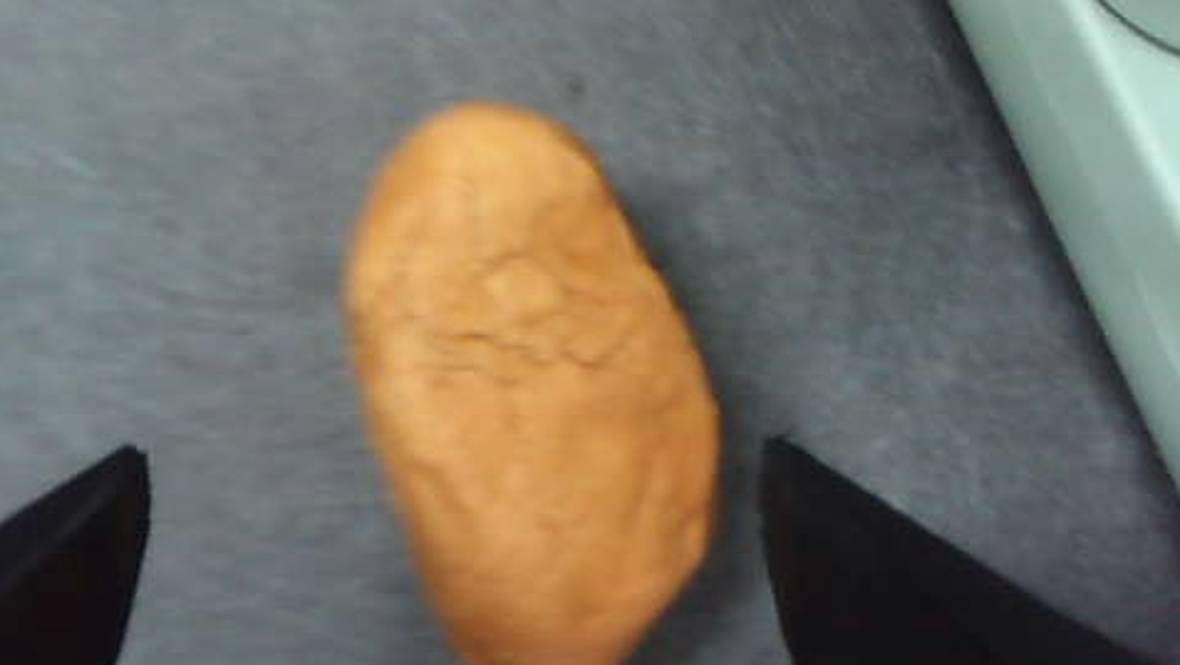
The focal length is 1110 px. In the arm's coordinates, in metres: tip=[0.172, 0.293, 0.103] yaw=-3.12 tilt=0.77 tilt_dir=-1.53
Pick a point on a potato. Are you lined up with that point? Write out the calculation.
Potato: at (534, 385)
Going straight down, the gripper lands at: (461, 524)
Error right in the picture ≈ 0.010 m
Error up in the picture ≈ 0.019 m
Picture right, in the arm's axes = (cos(yaw), sin(yaw)) = (cos(-3.12), sin(-3.12)) = (-1.000, -0.022)
Picture up, in the arm's axes = (-sin(yaw), cos(yaw)) = (0.022, -1.000)
Move = error right × picture right + error up × picture up = 0.010 × (-1.000, -0.022) + 0.019 × (0.022, -1.000) = (-0.010, -0.019) m
Goal = tip + move = (0.172, 0.293) + (-0.010, -0.019) = (0.162, 0.274) m
Distance to move = √((-0.010)² + (-0.019)²) = 0.021 m
Lined up (within 0.02 m)? 0.021 ≥ 0.02, so no
